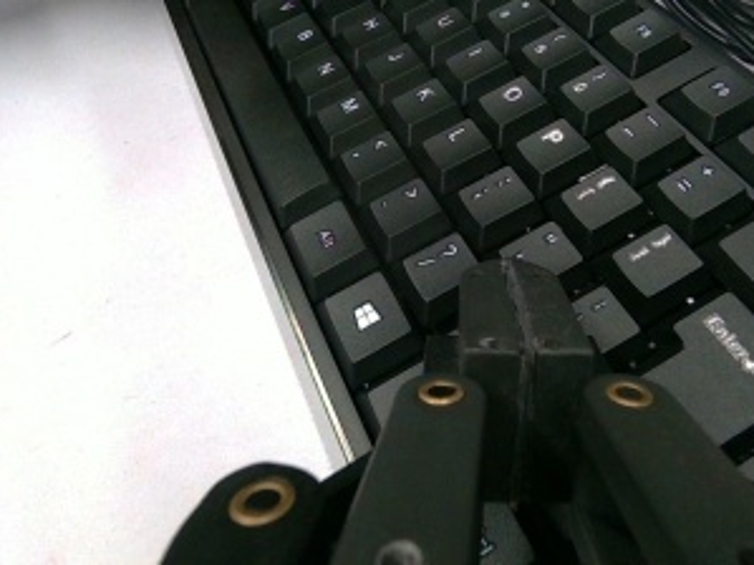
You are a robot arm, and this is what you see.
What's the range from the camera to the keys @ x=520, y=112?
around 14 cm
